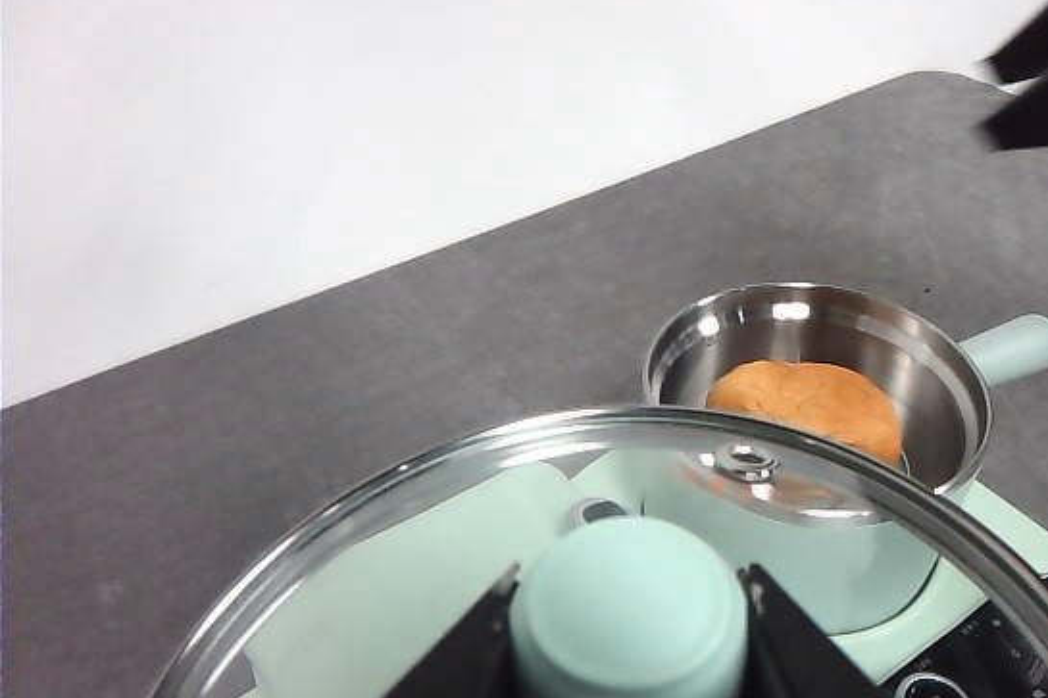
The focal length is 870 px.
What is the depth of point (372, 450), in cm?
55.9
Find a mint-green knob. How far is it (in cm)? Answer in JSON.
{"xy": [629, 612], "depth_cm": 10.7}
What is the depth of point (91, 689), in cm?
43.7
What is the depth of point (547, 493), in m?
0.190
